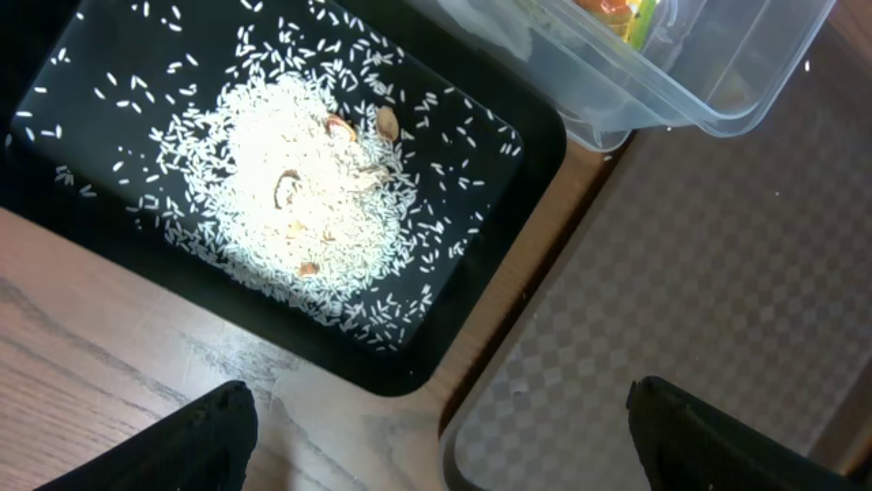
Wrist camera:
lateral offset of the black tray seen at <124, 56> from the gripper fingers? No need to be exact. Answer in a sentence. The TCP must translate sideways to align with the black tray seen at <124, 56>, by 17 cm to the left.
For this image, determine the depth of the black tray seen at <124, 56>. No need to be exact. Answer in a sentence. The black tray seen at <124, 56> sits 23 cm from the camera.
